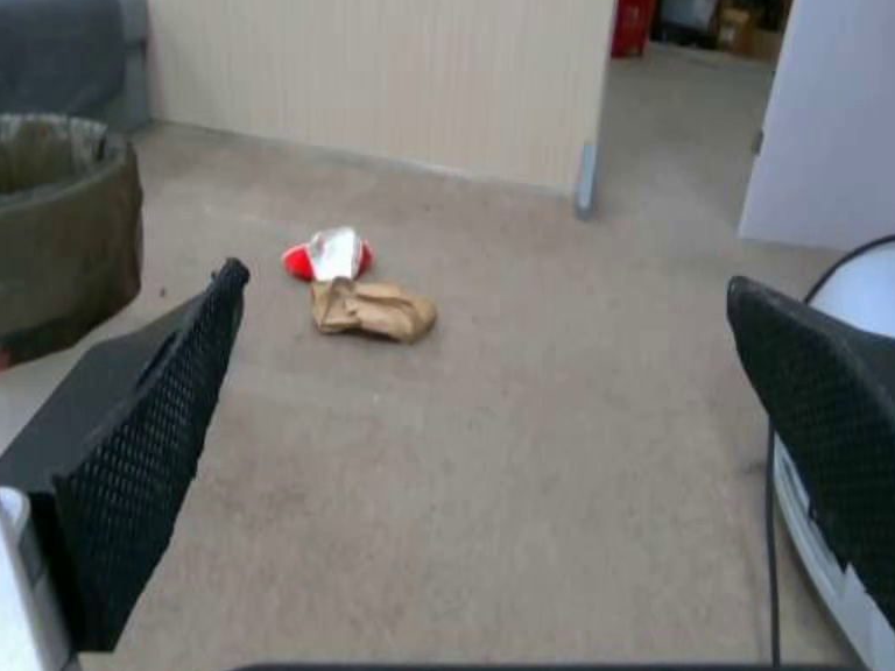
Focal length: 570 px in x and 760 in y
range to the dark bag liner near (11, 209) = 20 inches
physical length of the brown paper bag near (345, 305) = 8 inches
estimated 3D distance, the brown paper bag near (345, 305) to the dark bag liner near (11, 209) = 18 inches
